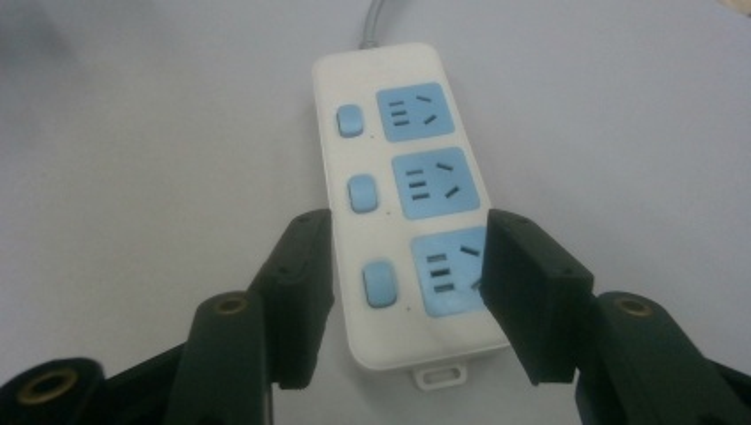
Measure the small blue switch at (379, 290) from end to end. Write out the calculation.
True size: about 1.8 cm
Opposite edges: (379, 261), (379, 307)
Size in the image = 307 - 261 = 46 px
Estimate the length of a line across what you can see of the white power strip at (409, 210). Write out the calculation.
True size: about 17.7 cm
Opposite edges: (388, 46), (433, 389)
Size in the image = sqrt((433 - 388)^2 + (389 - 46)^2) = 346 px
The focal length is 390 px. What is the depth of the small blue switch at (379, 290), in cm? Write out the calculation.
Depth = focal length * true size / size in the image = 390 * 1.8 / 46 = 15.3 cm
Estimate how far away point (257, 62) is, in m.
0.254
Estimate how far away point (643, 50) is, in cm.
25.0
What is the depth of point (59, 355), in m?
0.176
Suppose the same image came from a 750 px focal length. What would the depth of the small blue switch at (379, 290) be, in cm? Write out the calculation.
Depth = focal length * true size / size in the image = 750 * 1.8 / 46 = 29.3 cm
